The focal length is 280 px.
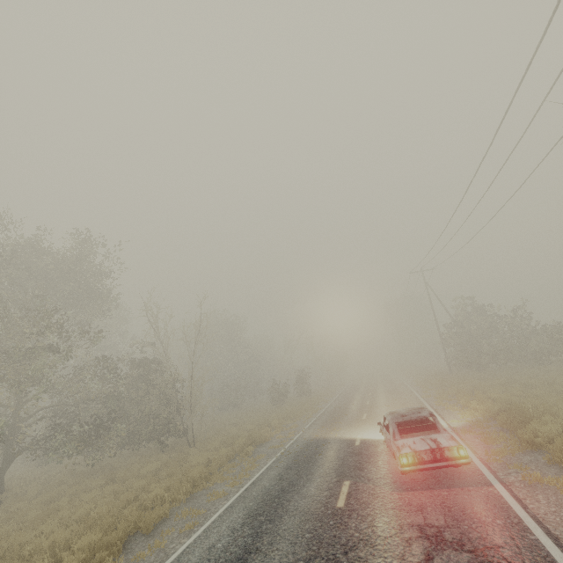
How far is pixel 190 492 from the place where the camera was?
10.5 meters

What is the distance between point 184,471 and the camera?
12703mm

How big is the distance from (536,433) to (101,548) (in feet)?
42.7

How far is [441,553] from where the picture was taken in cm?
473

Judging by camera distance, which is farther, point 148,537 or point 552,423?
point 552,423

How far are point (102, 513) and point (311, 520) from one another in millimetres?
7397

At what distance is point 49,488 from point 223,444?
856 cm

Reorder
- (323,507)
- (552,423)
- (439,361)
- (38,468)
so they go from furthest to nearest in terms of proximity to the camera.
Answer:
(439,361) → (38,468) → (552,423) → (323,507)

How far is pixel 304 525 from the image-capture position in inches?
249

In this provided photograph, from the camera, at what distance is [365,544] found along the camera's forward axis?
5.27m

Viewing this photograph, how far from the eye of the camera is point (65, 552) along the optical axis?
7285mm

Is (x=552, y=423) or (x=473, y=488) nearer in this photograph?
(x=473, y=488)

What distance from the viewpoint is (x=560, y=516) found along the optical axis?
5406mm

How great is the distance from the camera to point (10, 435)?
15164 millimetres

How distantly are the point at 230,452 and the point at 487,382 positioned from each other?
18.8 metres

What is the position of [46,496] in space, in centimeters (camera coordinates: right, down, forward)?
(-1049, 959, 1255)

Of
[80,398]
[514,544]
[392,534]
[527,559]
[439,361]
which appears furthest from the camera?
[439,361]

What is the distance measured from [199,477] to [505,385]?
18.1 meters

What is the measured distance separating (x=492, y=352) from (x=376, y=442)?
19321 mm

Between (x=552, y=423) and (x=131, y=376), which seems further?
(x=131, y=376)

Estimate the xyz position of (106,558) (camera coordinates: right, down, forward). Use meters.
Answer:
(-4.17, 6.61, 6.73)

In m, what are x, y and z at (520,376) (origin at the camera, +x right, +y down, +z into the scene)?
(17.17, 6.80, 20.23)

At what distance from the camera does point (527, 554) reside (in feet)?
14.6
